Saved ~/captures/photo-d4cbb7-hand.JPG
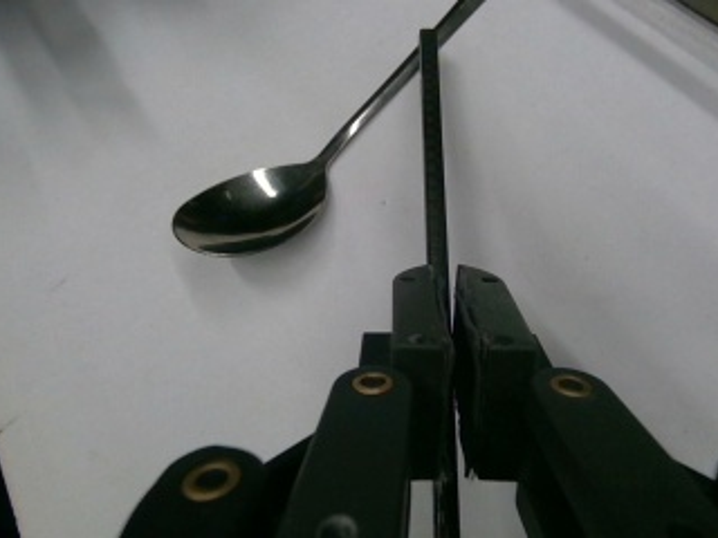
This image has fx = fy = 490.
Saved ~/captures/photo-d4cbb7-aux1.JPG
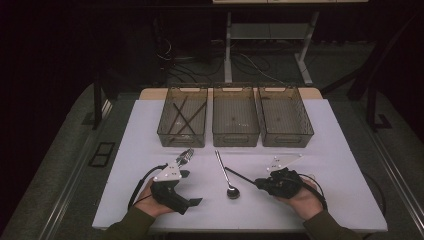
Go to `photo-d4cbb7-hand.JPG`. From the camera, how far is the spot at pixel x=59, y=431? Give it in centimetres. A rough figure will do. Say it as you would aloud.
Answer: fourteen centimetres
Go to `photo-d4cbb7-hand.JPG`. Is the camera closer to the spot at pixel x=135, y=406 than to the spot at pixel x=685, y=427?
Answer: no
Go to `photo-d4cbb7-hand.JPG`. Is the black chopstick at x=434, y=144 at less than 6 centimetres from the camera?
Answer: no
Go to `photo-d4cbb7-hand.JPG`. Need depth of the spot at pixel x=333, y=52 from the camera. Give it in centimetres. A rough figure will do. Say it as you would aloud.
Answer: nineteen centimetres
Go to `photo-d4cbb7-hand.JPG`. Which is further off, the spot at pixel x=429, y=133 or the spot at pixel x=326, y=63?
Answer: the spot at pixel x=326, y=63
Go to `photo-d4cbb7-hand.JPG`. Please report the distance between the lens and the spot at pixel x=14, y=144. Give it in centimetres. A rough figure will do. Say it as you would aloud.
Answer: twenty centimetres
